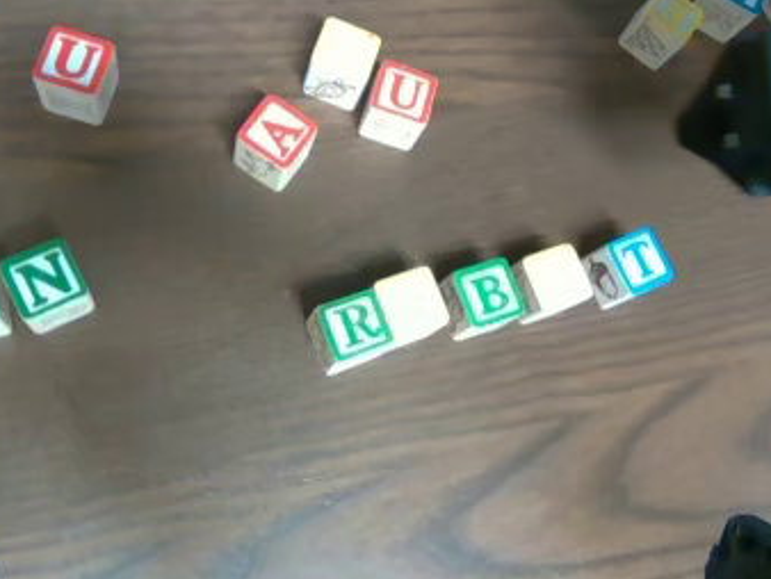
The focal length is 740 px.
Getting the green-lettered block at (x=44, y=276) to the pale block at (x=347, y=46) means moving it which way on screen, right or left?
right
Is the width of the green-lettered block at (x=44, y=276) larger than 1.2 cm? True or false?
true
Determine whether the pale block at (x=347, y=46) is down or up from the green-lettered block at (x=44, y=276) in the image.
up
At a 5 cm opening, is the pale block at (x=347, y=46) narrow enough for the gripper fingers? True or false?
true
